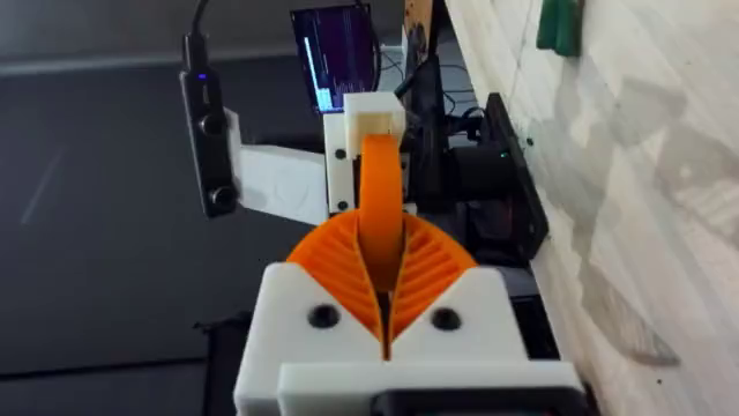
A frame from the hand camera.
the orange ribbed wedge @ (379, 214)-the dark green vegetable @ (559, 23) closer to camera: the orange ribbed wedge
depth reading for pixel (193, 365): 2.21 metres
distance from camera to pixel (155, 117): 3.10 metres
pixel (40, 257) z distance from camera: 2.53 metres
pixel (351, 28) depth value: 2.03 metres
camera range to pixel (281, 119): 3.20 metres
pixel (532, 150) to the orange ribbed wedge @ (379, 214) straight line: 0.29 metres
